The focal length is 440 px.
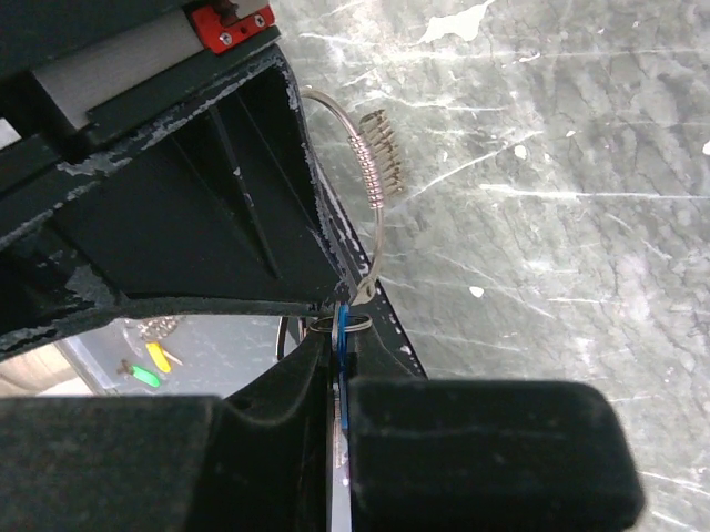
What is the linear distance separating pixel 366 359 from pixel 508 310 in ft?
0.79

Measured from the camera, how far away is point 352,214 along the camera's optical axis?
33.3cm

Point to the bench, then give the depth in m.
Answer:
(555, 222), 0.276 m

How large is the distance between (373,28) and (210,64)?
8.54 inches

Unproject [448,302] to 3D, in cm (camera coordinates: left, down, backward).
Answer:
(-6.6, 3.0, -33.6)

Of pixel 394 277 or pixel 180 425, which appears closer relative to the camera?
pixel 180 425

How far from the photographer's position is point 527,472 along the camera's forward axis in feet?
0.12

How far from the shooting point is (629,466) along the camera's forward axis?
3.7 cm

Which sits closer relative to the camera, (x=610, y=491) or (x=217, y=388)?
(x=610, y=491)

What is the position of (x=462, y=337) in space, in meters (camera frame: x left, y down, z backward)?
(-0.078, 0.059, -0.347)

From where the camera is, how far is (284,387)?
88 millimetres

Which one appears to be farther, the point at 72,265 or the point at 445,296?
the point at 445,296

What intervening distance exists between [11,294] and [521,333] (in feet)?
1.03

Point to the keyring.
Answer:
(381, 227)

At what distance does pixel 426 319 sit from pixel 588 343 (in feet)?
0.39

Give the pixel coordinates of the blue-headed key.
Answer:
(342, 346)

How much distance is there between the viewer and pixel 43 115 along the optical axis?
6.1 cm

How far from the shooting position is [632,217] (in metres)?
0.26

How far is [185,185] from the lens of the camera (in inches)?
3.76

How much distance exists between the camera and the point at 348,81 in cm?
28.6
